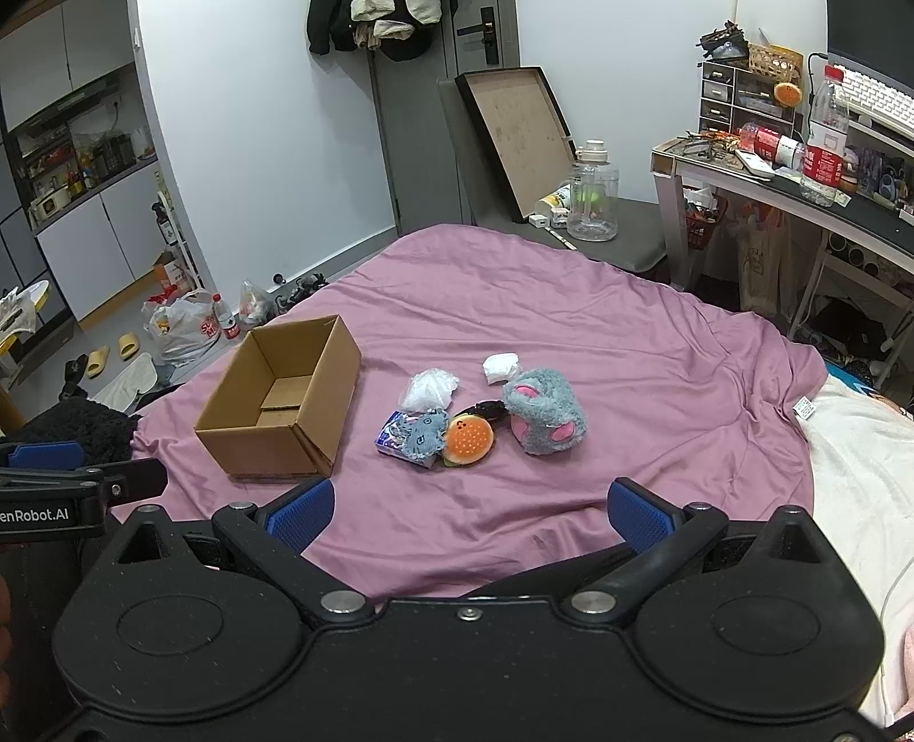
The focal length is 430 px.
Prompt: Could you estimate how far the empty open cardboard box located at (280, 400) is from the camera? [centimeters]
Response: ~55.3 centimeters

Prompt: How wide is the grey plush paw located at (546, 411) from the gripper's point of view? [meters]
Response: ~0.075 meters

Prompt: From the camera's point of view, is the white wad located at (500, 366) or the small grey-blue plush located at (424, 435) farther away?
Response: the white wad

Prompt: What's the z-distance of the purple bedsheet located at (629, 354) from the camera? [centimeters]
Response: ~53.2 centimeters

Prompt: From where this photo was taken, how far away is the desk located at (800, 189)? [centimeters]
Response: ~44.2 centimeters

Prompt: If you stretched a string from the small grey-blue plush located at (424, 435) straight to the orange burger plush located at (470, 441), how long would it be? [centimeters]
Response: ~4.6 centimeters

